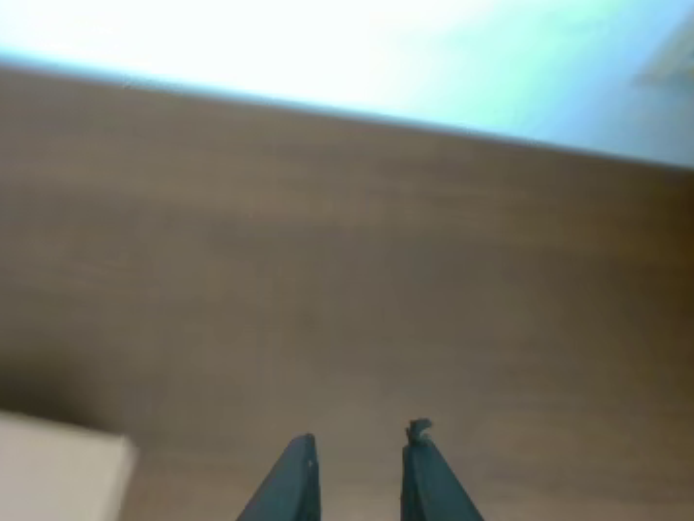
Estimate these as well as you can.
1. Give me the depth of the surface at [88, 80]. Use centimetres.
67.5 centimetres
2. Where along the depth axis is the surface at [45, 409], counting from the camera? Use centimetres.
52.3 centimetres
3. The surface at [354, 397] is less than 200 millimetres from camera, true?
no
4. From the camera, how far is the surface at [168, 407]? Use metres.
0.546 metres
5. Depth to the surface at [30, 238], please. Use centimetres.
58.3 centimetres
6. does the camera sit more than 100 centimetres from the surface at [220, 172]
no
